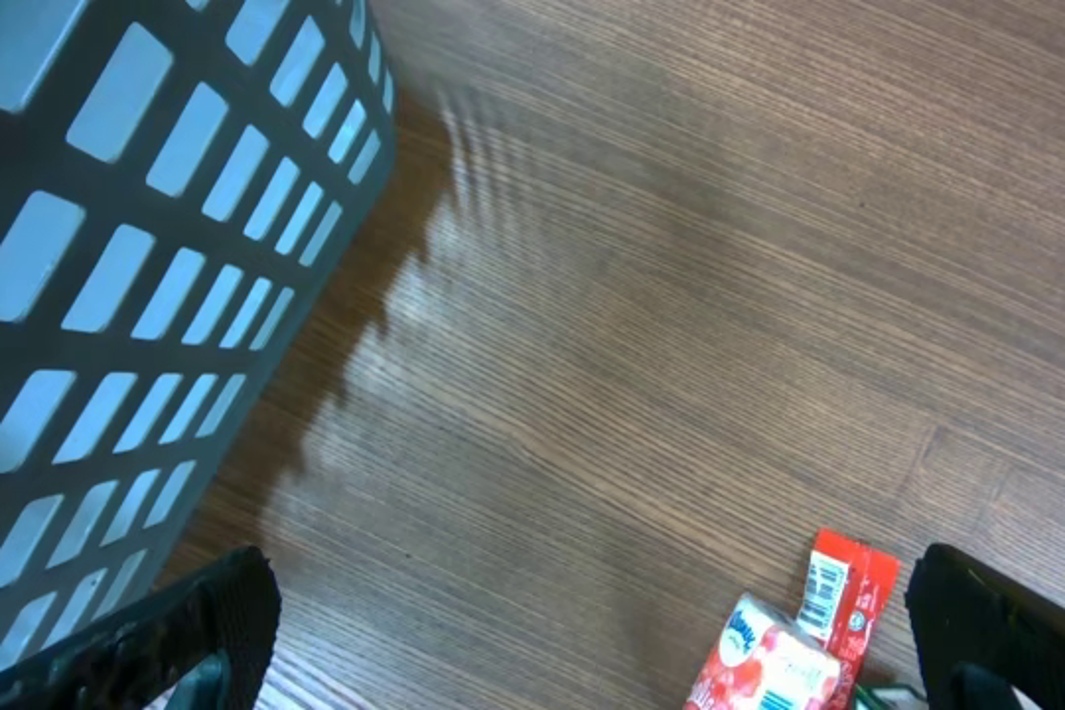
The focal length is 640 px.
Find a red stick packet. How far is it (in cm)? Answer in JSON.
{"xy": [852, 574], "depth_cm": 27.1}
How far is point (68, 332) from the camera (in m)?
0.14
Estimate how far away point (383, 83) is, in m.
0.24
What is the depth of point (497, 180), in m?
0.29
